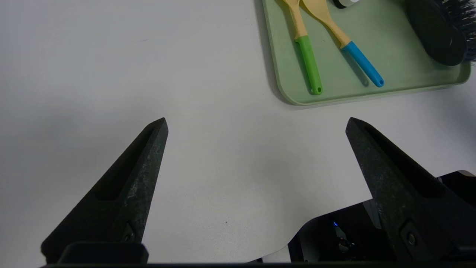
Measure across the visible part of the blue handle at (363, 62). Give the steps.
Physical size ≈ 7.7 cm
Edge pixels: (346, 45), (384, 84)
Size in the image = √((384 − 346)² + (84 − 45)²) = 54 px
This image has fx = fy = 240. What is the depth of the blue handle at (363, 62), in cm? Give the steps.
Distance = focal length × physical size / size in the image = 240 × 7.7 / 54 = 34.2 cm
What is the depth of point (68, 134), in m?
0.232
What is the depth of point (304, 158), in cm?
30.8
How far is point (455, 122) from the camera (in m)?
0.400
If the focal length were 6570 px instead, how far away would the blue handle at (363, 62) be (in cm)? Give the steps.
Distance = focal length × physical size / size in the image = 6570 × 7.7 / 54 = 936.8 cm
